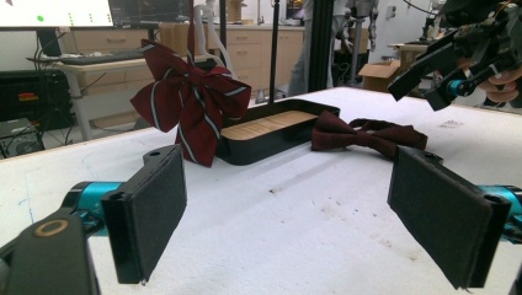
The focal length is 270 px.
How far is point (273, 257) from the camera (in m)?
0.176
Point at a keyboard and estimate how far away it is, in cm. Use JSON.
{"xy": [126, 55], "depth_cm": 143.0}
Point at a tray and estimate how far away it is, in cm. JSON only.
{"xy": [267, 119], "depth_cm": 41.5}
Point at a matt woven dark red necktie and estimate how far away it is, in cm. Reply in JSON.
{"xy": [377, 134], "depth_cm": 31.3}
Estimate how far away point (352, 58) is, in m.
3.478
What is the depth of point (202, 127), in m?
0.297
